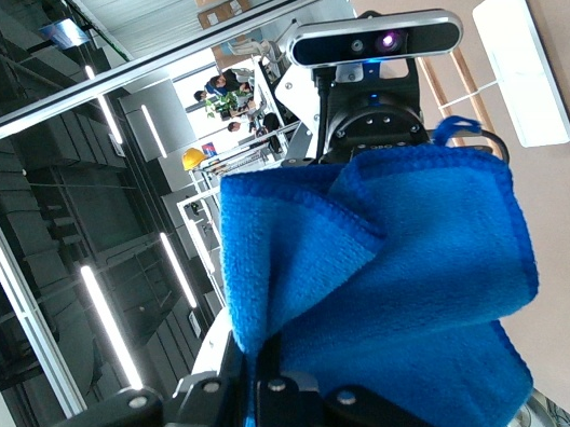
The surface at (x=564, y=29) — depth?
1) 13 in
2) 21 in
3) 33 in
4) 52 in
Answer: 2
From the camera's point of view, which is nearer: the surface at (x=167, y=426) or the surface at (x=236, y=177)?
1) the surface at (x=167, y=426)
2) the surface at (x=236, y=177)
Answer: 1
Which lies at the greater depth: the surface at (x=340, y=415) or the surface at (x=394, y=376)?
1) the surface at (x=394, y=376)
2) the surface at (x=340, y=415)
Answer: 1
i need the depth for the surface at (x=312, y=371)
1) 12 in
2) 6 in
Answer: 2
